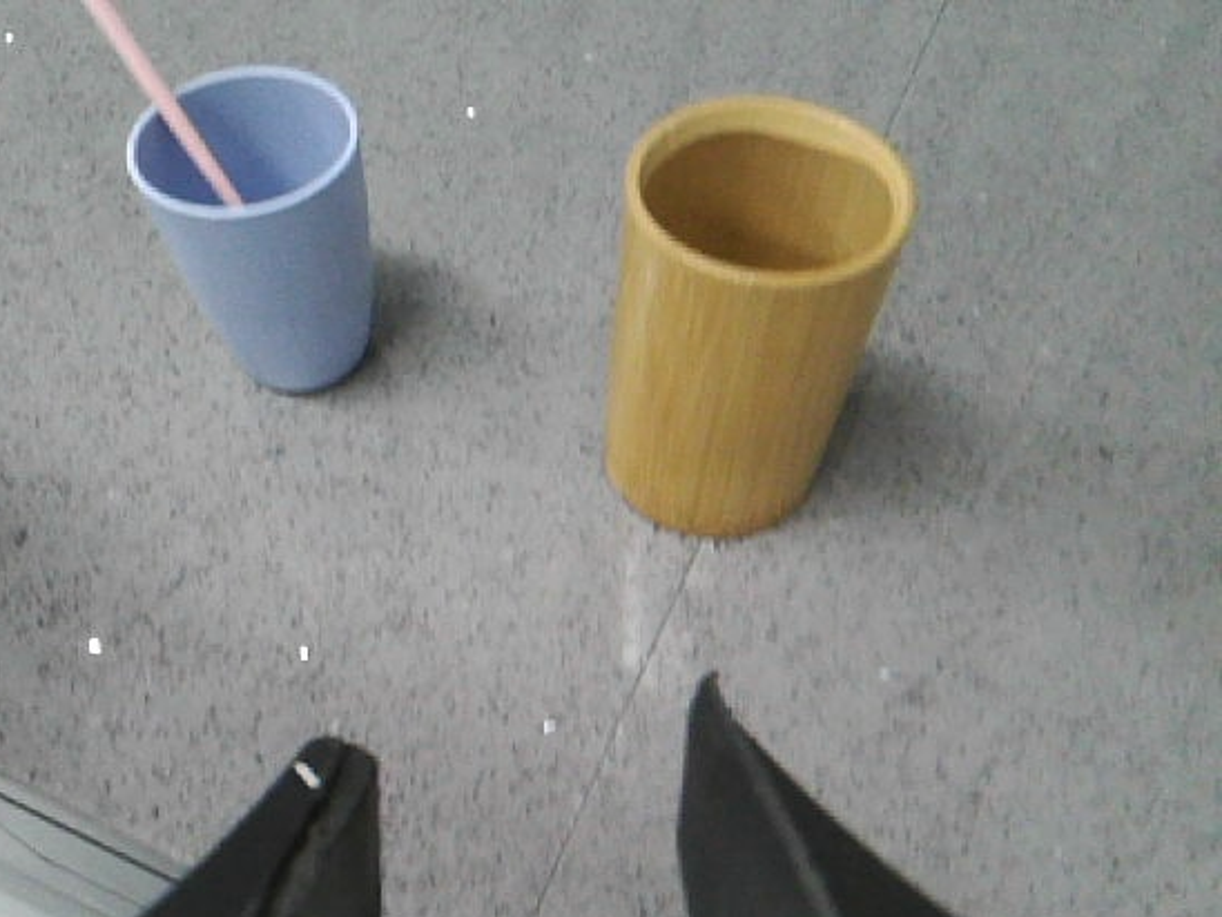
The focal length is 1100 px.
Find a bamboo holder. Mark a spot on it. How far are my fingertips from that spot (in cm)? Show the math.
Where the fingertips would meet: pixel (529, 811), depth ≈ 11.7 cm
Bamboo holder: pixel (768, 217), depth ≈ 36.1 cm
Ahead = object depth - fingertip depth = 36.1 - 11.7 = 24.4 cm
Right of the fingertips ≈ 8.4 cm
Down from the fingertips ≈ -12.8 cm
Total distance = sqrt(ahead^2 + right^2 + down^2) = sqrt(24.4^2 + 8.4^2 + (-12.8)^2) = 28.8 cm
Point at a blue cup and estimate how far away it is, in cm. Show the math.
Position in the image: (277, 268)
Edge pixels: (208, 75), (358, 364)
Span in pixels = sqrt((358 - 208)^2 + (364 - 75)^2) = 326 px
True span ≈ 11.7 cm
Depth = focal length * true span / span in pixels = 1100 * 11.7 / 326 = 39.5 cm
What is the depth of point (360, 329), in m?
0.432
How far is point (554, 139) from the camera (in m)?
0.532
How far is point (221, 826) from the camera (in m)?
0.345
